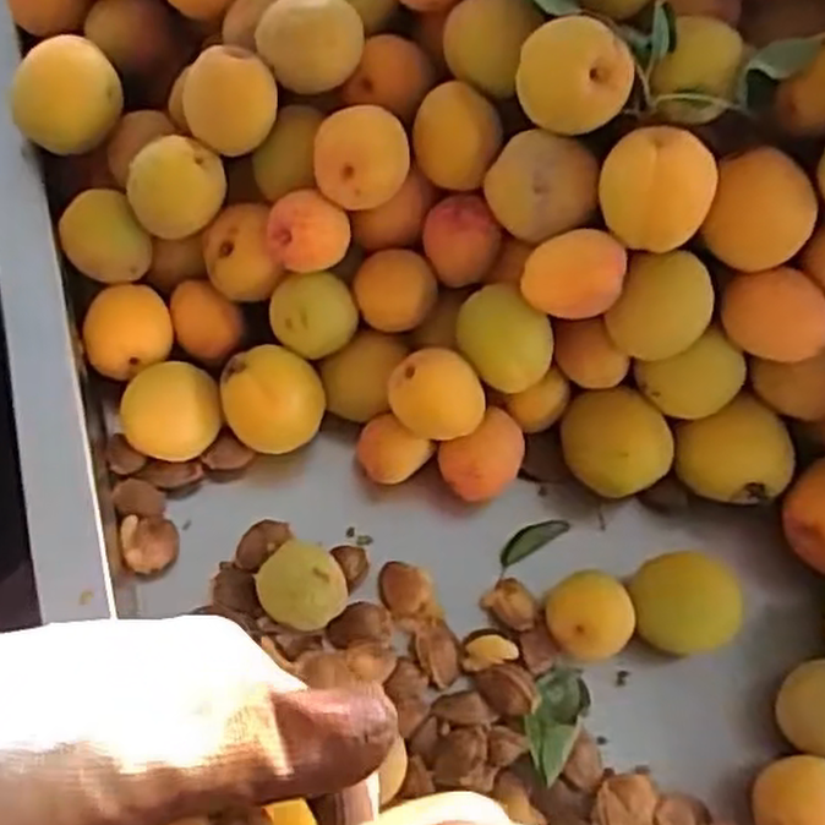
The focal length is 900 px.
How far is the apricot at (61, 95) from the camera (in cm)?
37.0
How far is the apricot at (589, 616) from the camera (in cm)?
35.9
